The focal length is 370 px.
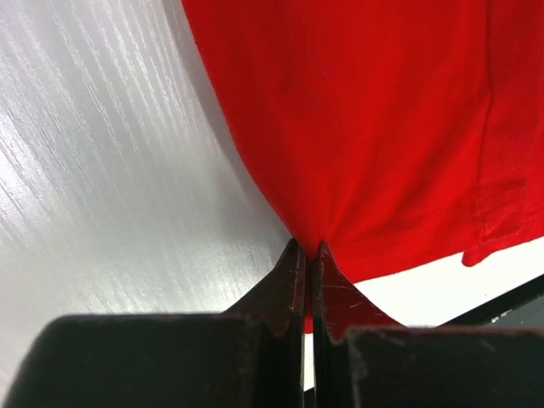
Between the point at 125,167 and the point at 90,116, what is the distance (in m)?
0.018

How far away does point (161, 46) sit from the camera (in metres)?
0.103

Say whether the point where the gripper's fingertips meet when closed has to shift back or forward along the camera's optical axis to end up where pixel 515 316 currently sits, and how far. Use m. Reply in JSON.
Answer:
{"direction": "forward", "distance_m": 0.089}

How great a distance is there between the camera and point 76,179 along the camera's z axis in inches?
4.49

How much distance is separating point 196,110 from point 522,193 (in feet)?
0.526

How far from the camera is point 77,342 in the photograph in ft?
0.114

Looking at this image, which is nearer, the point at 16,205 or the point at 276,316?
the point at 276,316

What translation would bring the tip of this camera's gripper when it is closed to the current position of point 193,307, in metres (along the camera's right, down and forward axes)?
(-0.046, 0.022, 0.003)

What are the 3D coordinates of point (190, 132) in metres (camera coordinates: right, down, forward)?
(-0.025, -0.022, 0.117)

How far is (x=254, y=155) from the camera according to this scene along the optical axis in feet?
0.411

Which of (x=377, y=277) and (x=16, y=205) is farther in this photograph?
(x=377, y=277)

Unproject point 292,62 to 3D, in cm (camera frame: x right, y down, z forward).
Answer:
(0.7, -4.4, 11.5)

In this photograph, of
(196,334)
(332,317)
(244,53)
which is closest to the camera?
(196,334)

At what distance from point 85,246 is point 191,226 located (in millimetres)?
34

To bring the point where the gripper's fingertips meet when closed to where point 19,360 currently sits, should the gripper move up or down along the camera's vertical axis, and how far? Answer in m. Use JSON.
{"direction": "down", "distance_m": 0.037}

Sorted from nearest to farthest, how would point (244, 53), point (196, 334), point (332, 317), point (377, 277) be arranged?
point (196, 334), point (332, 317), point (244, 53), point (377, 277)

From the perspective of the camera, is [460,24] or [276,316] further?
[460,24]

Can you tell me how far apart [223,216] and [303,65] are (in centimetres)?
5.8

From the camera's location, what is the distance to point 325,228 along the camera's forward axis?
14.7cm

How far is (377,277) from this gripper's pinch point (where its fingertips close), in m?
0.045

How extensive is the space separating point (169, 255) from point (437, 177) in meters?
0.114

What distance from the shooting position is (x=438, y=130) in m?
0.143

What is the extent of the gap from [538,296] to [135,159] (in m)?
0.267

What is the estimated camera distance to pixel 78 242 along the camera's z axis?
0.124m

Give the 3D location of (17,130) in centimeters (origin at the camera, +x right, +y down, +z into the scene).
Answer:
(-6.7, -2.0, 10.4)

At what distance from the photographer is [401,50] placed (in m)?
0.123

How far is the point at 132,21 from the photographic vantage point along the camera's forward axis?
0.323 feet
